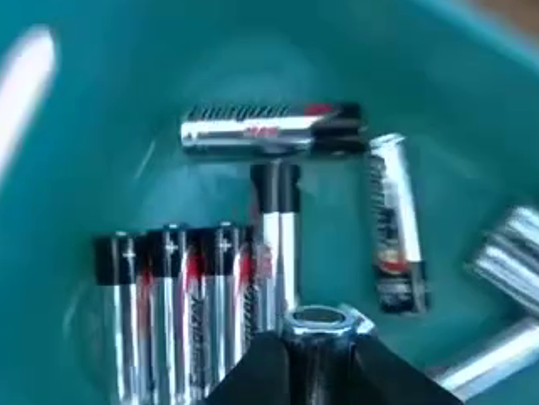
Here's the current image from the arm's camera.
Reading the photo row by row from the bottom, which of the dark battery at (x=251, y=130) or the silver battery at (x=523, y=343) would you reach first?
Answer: the silver battery
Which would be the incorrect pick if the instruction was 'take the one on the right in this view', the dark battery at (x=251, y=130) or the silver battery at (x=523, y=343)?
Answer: the dark battery
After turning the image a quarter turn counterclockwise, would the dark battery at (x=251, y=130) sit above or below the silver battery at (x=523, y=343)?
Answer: below
